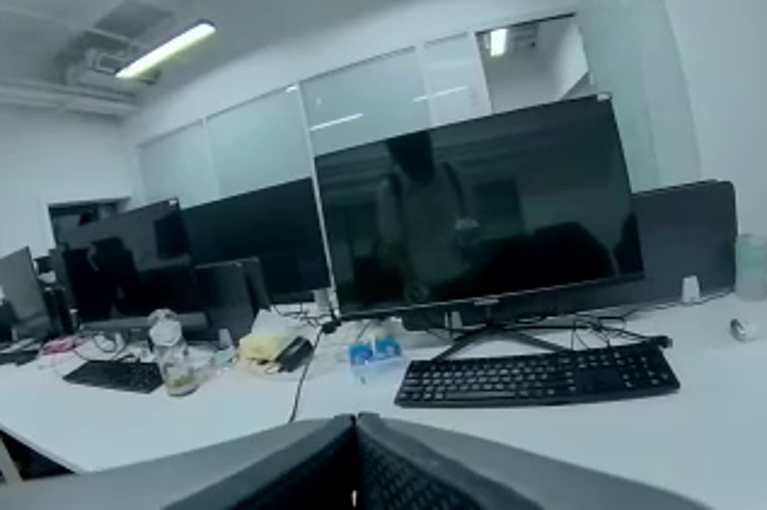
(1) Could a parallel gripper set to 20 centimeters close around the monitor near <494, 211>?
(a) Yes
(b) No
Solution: (b) No
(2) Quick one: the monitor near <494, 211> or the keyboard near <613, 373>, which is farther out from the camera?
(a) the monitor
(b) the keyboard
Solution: (a) the monitor
